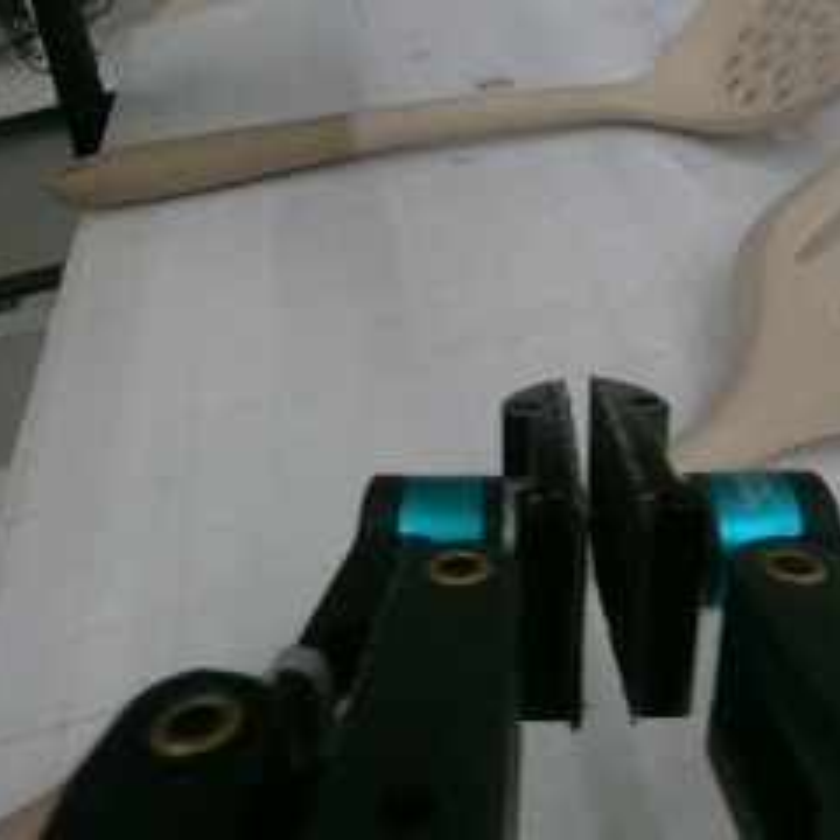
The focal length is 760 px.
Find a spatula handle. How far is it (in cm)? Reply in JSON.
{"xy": [183, 166], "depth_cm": 27.7}
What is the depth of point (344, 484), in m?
0.187
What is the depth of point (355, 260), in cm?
24.7
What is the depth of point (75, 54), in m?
0.317
